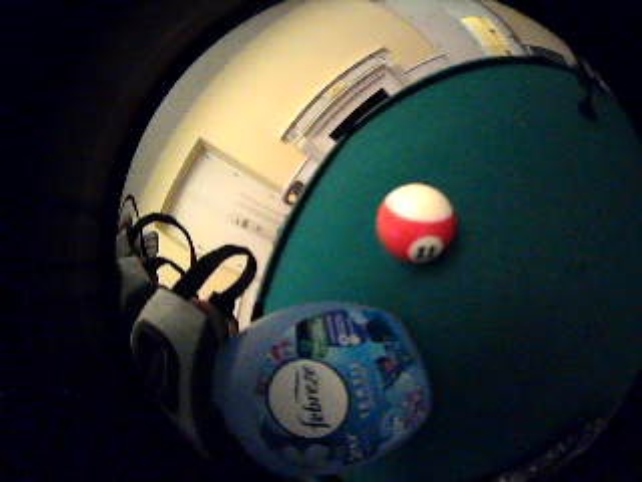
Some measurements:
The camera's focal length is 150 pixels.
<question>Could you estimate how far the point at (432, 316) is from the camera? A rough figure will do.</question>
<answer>Roughly 0.11 m.</answer>
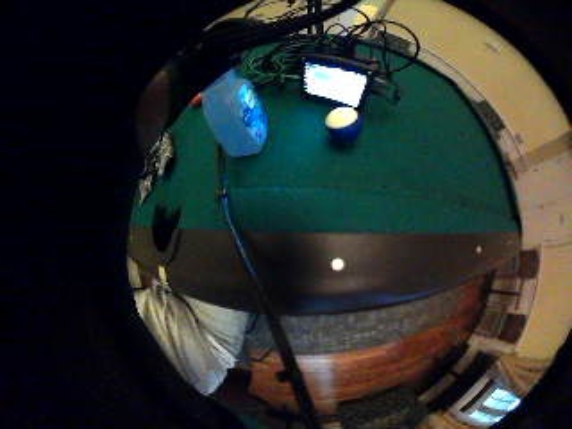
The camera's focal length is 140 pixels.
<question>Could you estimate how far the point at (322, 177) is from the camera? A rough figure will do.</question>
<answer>Roughly 0.20 m.</answer>
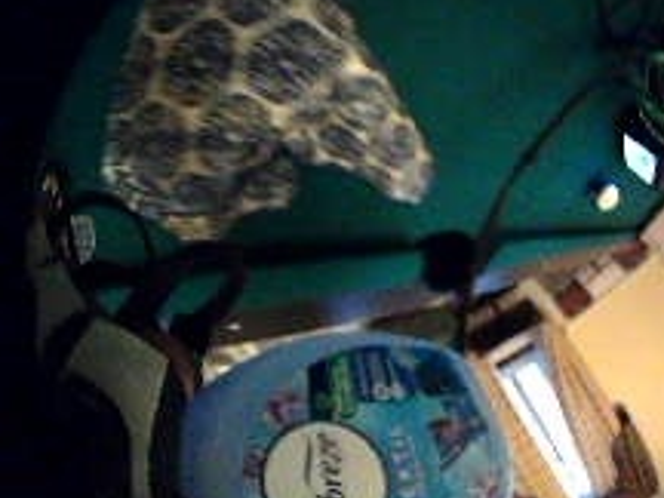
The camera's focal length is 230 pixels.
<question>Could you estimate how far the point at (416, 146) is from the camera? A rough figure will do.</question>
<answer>Roughly 0.14 m.</answer>
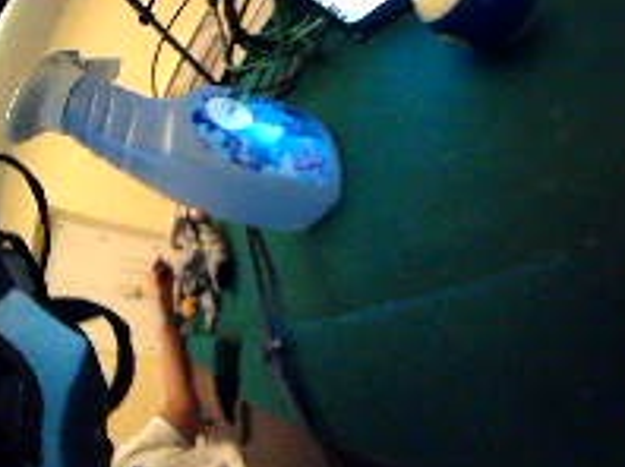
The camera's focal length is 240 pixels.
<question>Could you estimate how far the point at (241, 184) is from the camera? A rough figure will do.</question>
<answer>Roughly 0.13 m.</answer>
